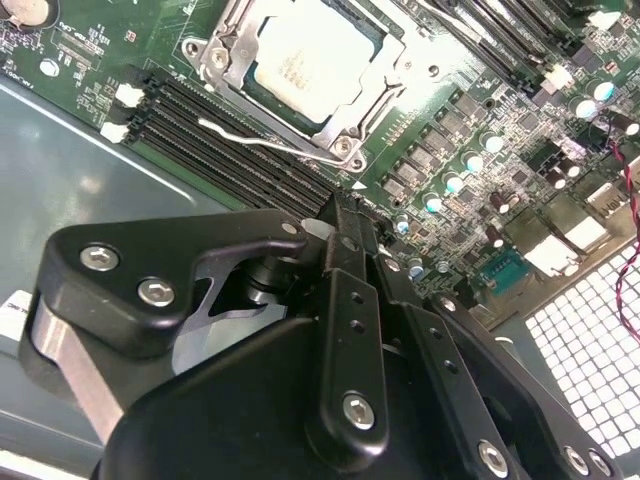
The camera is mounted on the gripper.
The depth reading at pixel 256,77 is 17.6 cm.
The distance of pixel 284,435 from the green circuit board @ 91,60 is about 19.3 cm.
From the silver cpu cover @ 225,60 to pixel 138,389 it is 15.1 cm.
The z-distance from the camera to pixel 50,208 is 21.6 cm.
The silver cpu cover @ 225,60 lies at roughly 17.4 cm from the camera.
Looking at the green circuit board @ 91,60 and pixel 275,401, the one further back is the green circuit board @ 91,60.
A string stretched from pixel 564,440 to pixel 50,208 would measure 24.6 cm.
